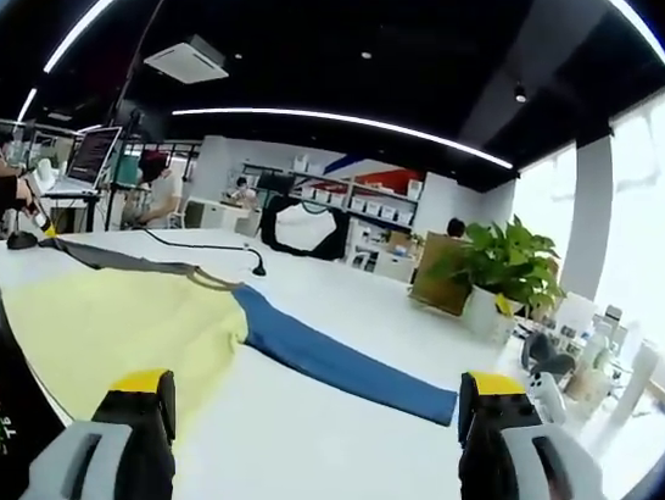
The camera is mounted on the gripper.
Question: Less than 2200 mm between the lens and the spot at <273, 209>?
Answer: Yes.

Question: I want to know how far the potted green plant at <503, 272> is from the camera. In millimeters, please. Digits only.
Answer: 573

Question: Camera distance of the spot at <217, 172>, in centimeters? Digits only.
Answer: 559.7

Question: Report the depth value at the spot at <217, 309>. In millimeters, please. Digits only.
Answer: 391

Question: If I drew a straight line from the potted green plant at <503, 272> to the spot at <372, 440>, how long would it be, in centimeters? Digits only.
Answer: 57.2

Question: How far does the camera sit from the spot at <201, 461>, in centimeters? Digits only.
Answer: 12.5

